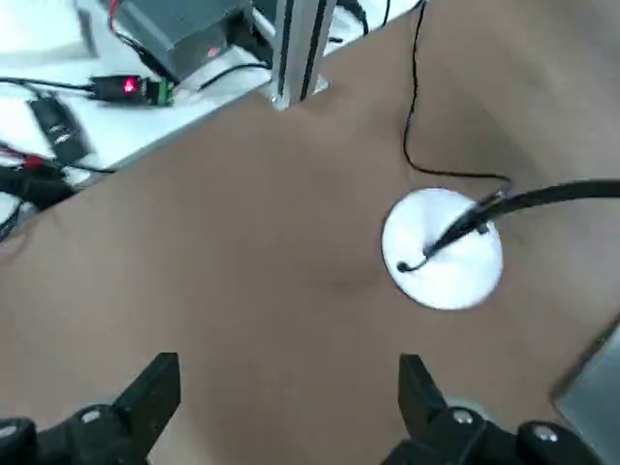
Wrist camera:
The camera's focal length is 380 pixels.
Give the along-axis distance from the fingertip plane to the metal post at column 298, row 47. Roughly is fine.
Approx. 23 centimetres.
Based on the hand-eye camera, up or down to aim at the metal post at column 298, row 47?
Up.
